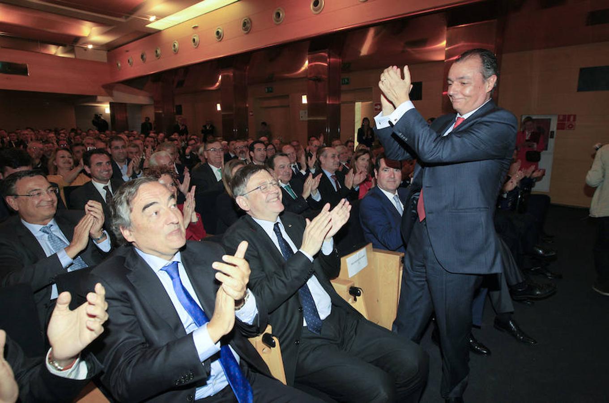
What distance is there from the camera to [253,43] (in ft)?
28.0

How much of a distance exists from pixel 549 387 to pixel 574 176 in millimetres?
6518

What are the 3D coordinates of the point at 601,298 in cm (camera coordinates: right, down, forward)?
(295, 97, 335)

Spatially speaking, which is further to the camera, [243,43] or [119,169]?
[243,43]

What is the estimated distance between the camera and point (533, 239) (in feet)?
12.1

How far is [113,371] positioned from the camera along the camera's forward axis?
3.69 ft

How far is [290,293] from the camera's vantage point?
153 cm

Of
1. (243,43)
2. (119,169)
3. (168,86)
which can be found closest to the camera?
(119,169)

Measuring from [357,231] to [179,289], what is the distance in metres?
1.72

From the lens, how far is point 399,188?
3213mm

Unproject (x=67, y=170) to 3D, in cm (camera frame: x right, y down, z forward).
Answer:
(-331, -43, 471)

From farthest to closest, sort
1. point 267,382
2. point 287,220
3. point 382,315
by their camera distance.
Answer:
point 382,315 > point 287,220 > point 267,382

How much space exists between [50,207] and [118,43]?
14.8 metres

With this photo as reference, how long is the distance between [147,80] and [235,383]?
14.6 meters

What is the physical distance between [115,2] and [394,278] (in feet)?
34.1

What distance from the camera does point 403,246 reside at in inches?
108

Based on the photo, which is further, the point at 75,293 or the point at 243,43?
the point at 243,43

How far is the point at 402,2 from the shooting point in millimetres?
5633

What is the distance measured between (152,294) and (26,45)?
1705 centimetres

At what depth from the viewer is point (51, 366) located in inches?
39.7

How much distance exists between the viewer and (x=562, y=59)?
6.76 metres

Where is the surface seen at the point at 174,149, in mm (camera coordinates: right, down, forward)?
(-2127, -851, 5512)

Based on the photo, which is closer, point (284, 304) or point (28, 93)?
point (284, 304)
